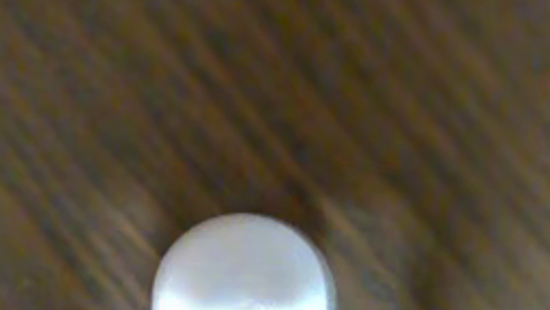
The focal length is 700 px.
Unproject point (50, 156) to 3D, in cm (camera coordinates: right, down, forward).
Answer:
(-2.9, 0.0, 9.0)

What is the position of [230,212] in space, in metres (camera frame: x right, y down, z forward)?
(-0.006, 0.008, 0.091)

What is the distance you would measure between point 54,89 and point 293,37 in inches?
1.21

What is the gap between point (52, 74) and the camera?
88 millimetres

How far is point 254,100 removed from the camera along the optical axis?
0.089m

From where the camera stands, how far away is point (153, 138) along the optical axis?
0.090 meters

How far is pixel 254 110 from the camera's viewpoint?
0.294ft

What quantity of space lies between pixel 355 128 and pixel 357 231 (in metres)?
0.014

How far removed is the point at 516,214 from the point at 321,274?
27mm

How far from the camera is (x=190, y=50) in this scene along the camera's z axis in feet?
0.290

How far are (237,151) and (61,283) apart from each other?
0.030 metres

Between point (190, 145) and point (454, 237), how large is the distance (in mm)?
37

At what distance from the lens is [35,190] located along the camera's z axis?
0.090m

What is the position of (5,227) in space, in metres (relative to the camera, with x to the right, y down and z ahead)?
(-0.036, 0.010, 0.091)

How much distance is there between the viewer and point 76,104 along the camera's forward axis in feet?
0.291

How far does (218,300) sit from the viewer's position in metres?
0.087

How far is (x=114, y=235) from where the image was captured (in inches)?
3.60
